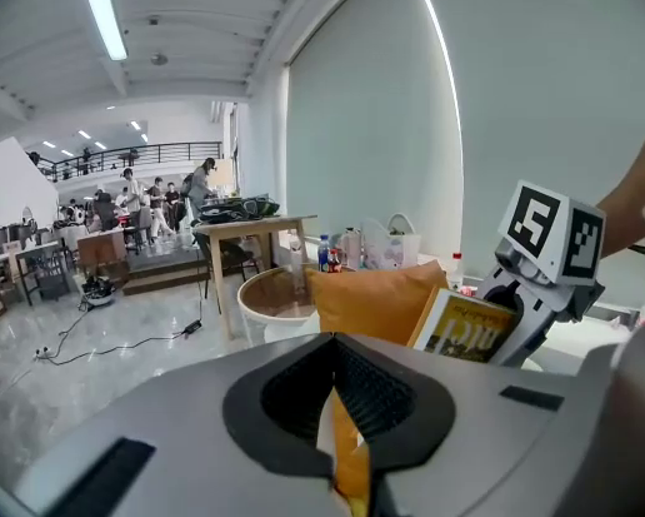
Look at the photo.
I need to know which is nearer the camera, the spot at <465, 218> or the spot at <355, 80>.
spot at <465, 218>
How far is it from the spot at <465, 218> over to the spot at <423, 89>? Measure in cm. Just the number.
64.2
How far is the spot at <355, 80> from the spot at <161, 296>? Measure in cm. Just the number.
258.6
What's the depth to the spot at <171, 279>? Measure in cm. Just the number.
192.2
Work out whether the spot at <161, 296> or the spot at <378, 174> is the more distant one.
spot at <161, 296>
